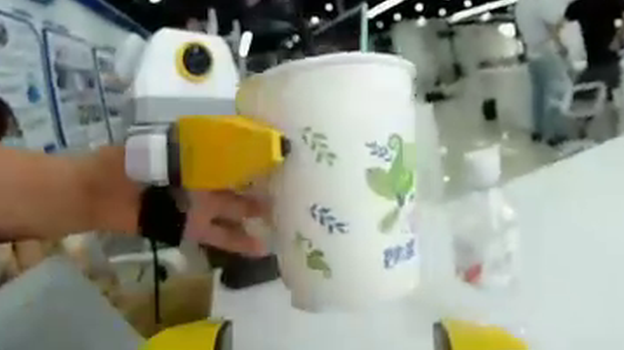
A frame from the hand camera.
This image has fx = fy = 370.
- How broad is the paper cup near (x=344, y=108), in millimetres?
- Just about 48 mm.
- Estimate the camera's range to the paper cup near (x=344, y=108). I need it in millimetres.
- It's roughly 110 mm from the lens.
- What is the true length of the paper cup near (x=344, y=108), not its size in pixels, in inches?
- About 3.2 in, I think.
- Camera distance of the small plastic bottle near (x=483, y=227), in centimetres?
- Approximately 28.4 cm.
